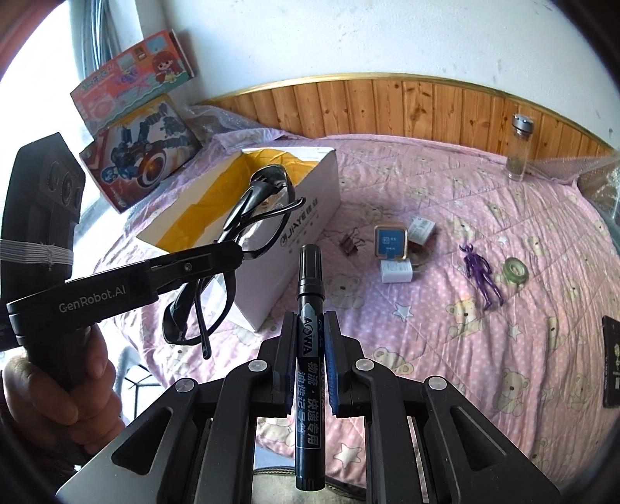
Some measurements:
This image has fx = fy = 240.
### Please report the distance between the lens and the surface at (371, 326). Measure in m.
roughly 0.283 m

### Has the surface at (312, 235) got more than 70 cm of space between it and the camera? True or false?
false

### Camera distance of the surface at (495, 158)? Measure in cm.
roughly 50.6 cm

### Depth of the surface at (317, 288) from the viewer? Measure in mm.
roughly 128 mm

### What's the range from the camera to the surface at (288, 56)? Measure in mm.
roughly 587 mm

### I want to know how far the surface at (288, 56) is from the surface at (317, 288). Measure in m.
roughly 0.829 m

